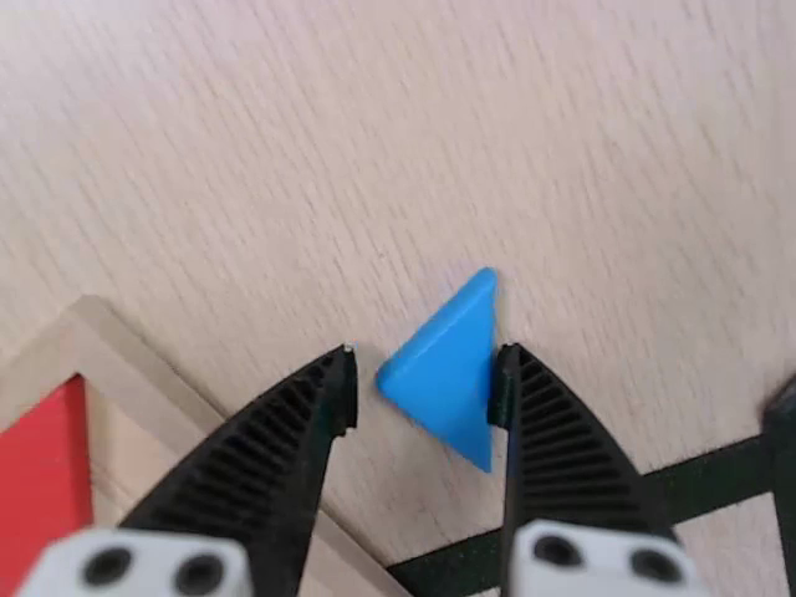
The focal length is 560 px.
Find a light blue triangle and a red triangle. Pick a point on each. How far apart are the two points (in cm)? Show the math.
Light blue triangle: pixel (445, 367), depth ≈ 12.4 cm
Red triangle: pixel (45, 468), depth ≈ 12.4 cm
Offset in the image plane ≈ 9.1 cm
Depth offset = 12.4 − 12.4 = 0.0 cm
Straight-line distance = √(offset in the image plane² + depth offset²) = √(9.1² + 0.0²) = 9.1 cm
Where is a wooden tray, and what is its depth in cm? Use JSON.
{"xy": [118, 346], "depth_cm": 12.0}
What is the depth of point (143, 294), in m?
0.12
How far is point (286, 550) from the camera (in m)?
0.09
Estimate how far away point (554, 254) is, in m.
0.12
